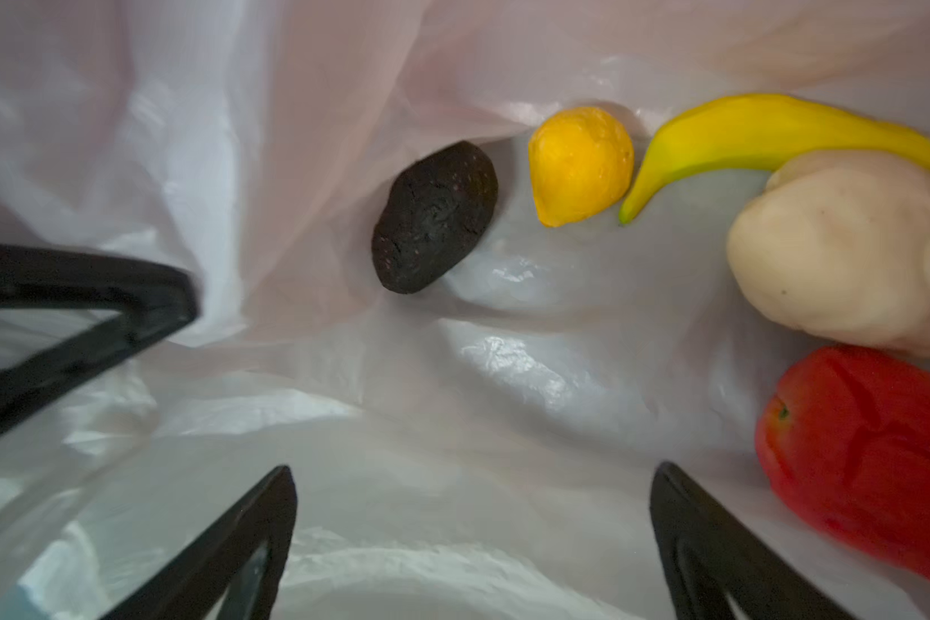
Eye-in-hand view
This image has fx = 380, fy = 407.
Prompt: Tell me the along-axis distance from the gripper's tips to the curved yellow banana @ (753, 131). (Unit: inches) Round it.
Response: approximately 5in

Prompt: Looking at this frame, should the TCP go left to align with the curved yellow banana @ (753, 131)?
Response: no

